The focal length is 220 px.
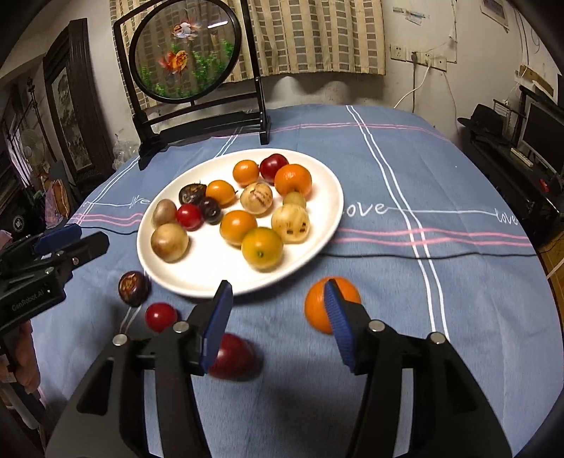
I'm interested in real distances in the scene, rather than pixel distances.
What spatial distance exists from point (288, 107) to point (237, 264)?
562 mm

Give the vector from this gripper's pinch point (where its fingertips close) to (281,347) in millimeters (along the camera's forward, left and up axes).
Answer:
(25, 0, -57)

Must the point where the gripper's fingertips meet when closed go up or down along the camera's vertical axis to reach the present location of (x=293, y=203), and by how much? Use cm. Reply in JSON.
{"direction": "up", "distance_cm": 6.5}

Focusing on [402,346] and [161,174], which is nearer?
[402,346]

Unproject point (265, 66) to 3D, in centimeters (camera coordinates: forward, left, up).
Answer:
(78.9, 6.3, 75.7)

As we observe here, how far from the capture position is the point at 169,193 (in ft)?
0.97

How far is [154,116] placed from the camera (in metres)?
1.08

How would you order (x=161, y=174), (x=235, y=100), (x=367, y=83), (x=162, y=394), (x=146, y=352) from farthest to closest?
(x=367, y=83) → (x=235, y=100) → (x=161, y=174) → (x=146, y=352) → (x=162, y=394)

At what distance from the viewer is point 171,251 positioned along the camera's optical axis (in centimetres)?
21.3

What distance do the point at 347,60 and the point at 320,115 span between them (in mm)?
487

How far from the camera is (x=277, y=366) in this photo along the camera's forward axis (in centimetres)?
14.3

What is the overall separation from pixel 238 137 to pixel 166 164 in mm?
185

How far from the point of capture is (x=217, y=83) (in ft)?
1.32

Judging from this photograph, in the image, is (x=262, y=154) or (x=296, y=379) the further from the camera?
(x=262, y=154)

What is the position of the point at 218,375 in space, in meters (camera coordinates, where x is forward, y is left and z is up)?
(0.123, 0.042, -0.101)

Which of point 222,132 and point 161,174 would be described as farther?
point 222,132

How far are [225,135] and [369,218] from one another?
0.44 metres

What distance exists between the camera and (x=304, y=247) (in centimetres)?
21.3

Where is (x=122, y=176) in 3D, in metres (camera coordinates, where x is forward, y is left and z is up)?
(0.453, 0.416, 0.143)

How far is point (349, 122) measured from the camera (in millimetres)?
436

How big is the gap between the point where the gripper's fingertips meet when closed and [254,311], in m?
0.06

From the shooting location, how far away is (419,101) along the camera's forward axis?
0.82 metres

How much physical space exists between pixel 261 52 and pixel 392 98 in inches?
26.97

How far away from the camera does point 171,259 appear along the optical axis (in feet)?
0.71

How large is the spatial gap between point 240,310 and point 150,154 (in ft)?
1.78

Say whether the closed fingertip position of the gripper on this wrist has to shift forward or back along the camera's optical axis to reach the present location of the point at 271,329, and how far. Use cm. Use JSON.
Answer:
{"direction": "forward", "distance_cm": 3.7}

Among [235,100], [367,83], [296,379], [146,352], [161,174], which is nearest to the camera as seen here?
[146,352]
